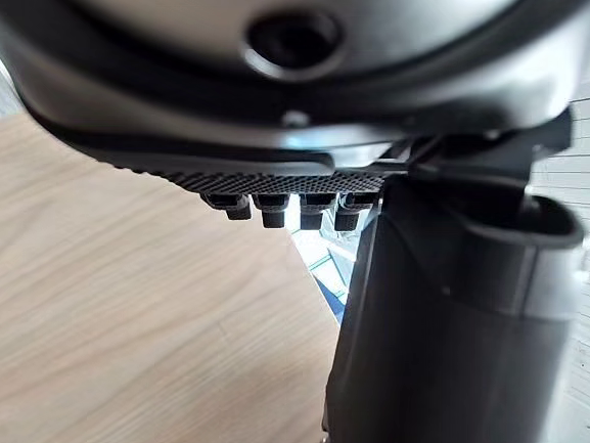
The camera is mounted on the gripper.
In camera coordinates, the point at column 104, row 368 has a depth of 23.1 cm.
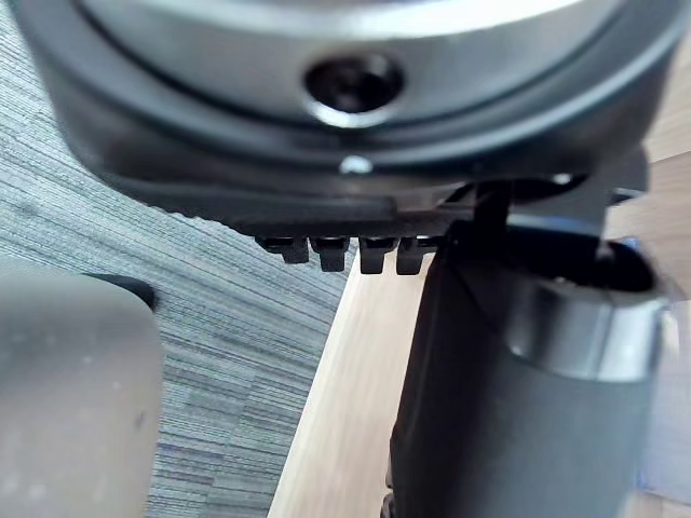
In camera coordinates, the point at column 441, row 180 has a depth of 4.9 cm.
